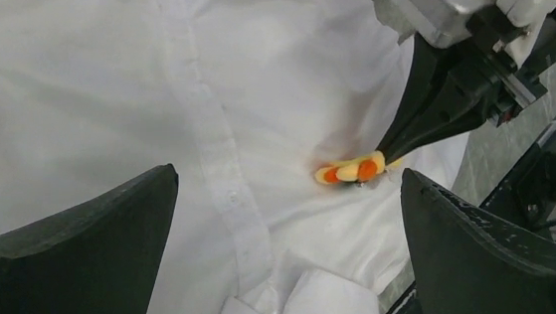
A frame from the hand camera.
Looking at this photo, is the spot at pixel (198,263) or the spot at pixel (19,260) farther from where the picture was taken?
The spot at pixel (198,263)
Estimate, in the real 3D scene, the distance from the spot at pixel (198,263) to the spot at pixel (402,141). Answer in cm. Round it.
About 16 cm
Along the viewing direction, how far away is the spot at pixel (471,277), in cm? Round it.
About 8 cm
